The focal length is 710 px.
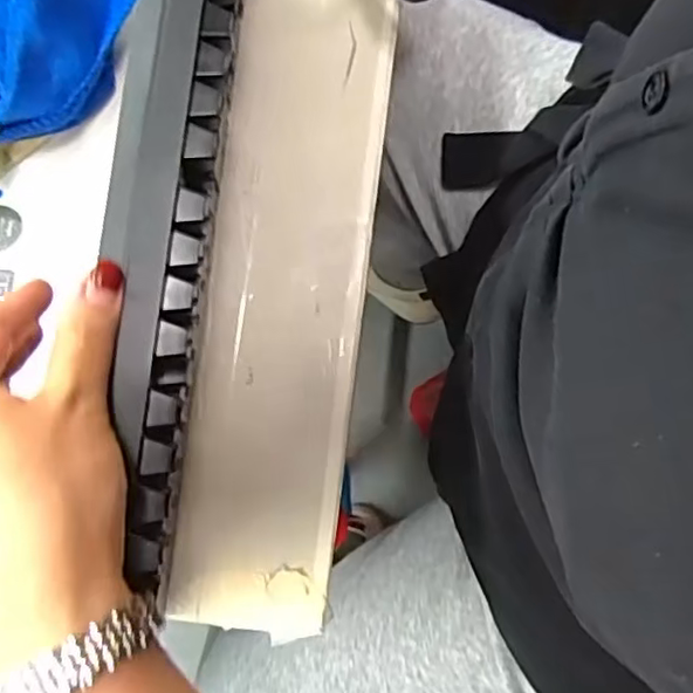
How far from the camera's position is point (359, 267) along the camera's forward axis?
16.85 inches

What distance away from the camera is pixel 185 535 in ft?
1.30

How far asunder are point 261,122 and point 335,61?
0.200ft

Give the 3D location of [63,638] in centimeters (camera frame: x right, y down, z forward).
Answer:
(-7.6, 7.9, 19.7)

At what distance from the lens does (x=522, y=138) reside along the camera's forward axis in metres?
0.45

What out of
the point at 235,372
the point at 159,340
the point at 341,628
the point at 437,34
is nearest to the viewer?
the point at 159,340

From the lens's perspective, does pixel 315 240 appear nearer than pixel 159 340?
No

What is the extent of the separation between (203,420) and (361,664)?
0.23m

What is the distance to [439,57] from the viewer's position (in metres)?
0.48

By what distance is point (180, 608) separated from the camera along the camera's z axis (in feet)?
1.29

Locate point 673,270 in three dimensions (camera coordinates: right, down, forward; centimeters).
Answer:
(9.2, -2.1, 19.6)

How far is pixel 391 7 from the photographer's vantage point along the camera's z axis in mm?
449

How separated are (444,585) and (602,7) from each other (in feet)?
2.46

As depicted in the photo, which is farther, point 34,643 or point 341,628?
point 341,628

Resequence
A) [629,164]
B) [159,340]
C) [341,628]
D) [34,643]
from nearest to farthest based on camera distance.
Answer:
[34,643], [629,164], [159,340], [341,628]

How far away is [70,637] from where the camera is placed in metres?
0.20

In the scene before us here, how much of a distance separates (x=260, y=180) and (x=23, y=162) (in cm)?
14.2

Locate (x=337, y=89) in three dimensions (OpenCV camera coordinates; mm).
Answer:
(-5, -162, 446)

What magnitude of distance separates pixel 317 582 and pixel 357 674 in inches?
6.26

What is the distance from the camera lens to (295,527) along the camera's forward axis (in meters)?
0.40

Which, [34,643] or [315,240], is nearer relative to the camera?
[34,643]

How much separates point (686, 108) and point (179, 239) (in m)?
0.20

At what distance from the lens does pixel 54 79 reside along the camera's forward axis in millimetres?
404
